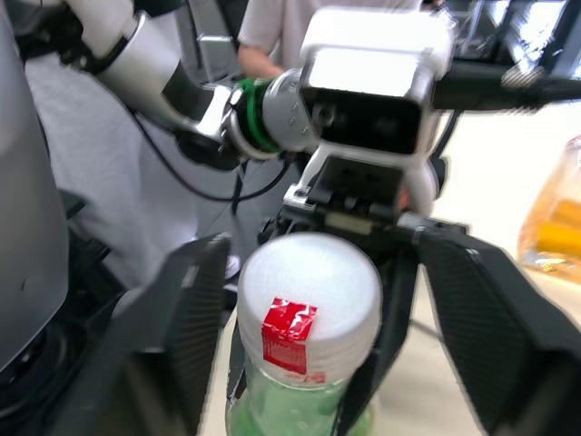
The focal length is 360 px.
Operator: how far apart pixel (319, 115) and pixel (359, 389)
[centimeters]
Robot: About 8.8 cm.
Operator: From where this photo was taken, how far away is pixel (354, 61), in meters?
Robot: Estimated at 0.107 m.
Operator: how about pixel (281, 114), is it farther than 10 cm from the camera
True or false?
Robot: True
